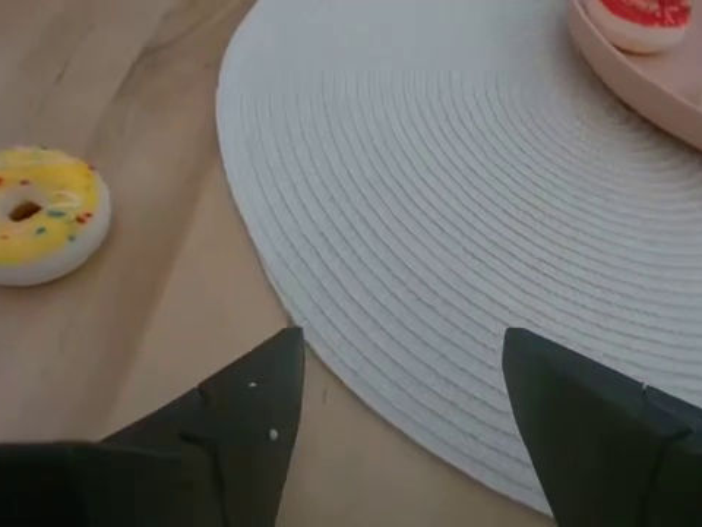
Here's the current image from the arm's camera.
If this photo were cut into a left photo and a right photo, which one, left or right, would the donut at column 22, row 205 mostly fit into? Left
If grasping right here misses the donut, was the gripper too far to the right or left in the camera view? Right
